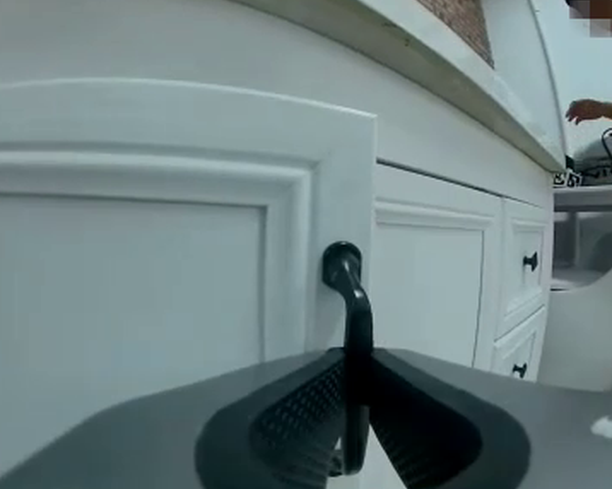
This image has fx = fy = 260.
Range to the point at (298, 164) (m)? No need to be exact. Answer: 0.16m
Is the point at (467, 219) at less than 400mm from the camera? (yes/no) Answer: Yes
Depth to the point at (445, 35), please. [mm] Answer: 170mm
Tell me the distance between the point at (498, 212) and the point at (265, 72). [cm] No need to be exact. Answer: 33cm
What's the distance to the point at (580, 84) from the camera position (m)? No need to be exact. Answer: 0.75m
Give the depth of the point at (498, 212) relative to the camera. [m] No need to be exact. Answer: 0.29m
